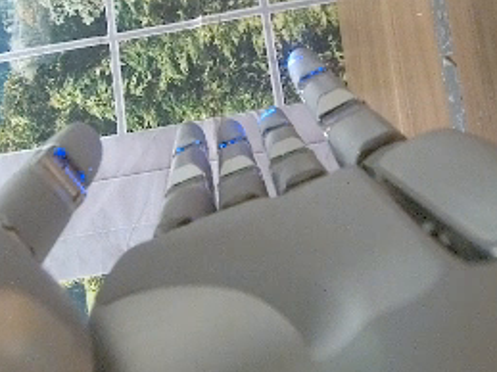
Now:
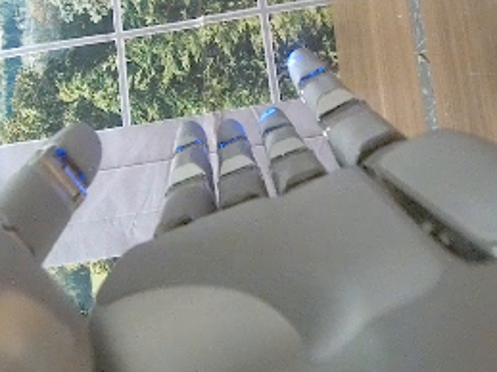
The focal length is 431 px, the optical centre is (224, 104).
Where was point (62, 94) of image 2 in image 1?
[53, 101]
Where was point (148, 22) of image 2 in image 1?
[143, 23]
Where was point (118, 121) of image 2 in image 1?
[112, 129]
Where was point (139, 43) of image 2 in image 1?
[134, 45]
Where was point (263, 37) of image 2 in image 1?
[265, 37]
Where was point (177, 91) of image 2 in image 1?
[175, 96]
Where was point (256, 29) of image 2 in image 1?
[257, 29]
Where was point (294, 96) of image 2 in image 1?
[297, 100]
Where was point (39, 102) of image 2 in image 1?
[29, 110]
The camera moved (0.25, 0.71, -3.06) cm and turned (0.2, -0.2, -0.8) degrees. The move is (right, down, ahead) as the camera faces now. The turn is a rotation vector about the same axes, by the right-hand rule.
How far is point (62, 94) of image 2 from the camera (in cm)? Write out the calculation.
Match in image 1: (53, 101)
Lens distortion: small
Corrected for the turn = (53, 101) rotated by (-0.2, 0.2, 0.8) degrees = (55, 100)
Disparity in x = 55 - 62 = -7 px, too small to triangulate
Estimated depth ≈ 56.9 cm
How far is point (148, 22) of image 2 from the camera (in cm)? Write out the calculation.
Match in image 1: (143, 23)
Lens distortion: small, but non-square pixels can throw off triangulation
Estimated depth ≈ 57.8 cm
